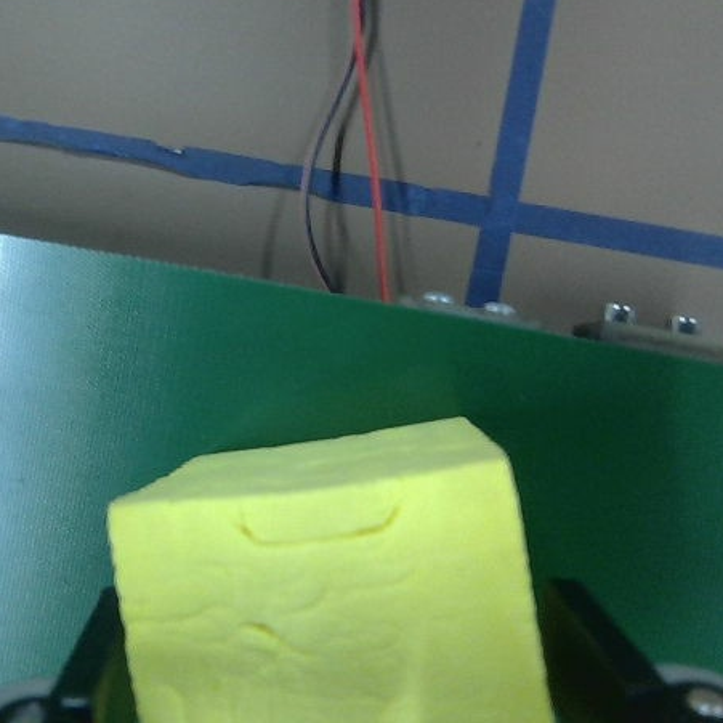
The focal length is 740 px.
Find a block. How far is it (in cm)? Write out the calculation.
Pixel: (327, 581)
Opposite edges: (124, 627), (528, 566)
Apparent span = √((528 - 124)² + (627 - 566)²) = 409 px
Physical span ≈ 7.3 cm
Depth = focal length · physical span / apparent span = 740 · 7.3 / 409 = 13.2 cm
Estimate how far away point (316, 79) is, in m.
0.24
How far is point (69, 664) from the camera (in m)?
0.12
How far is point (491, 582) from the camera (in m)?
0.13
